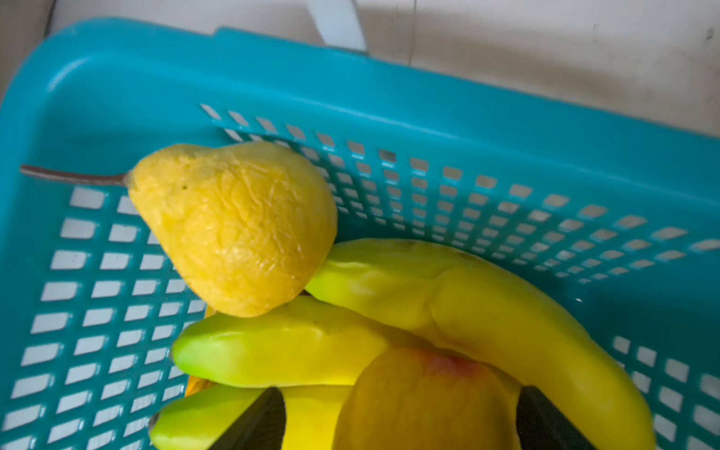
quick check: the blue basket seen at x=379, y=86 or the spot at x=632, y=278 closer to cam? blue basket seen at x=379, y=86
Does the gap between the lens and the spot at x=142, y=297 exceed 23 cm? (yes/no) no
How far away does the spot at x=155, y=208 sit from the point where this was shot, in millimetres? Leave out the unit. 103
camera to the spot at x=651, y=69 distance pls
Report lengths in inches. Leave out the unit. 6.1
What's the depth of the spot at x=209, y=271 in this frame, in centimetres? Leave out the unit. 10.0
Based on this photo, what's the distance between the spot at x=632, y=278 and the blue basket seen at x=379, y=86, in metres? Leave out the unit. 0.123
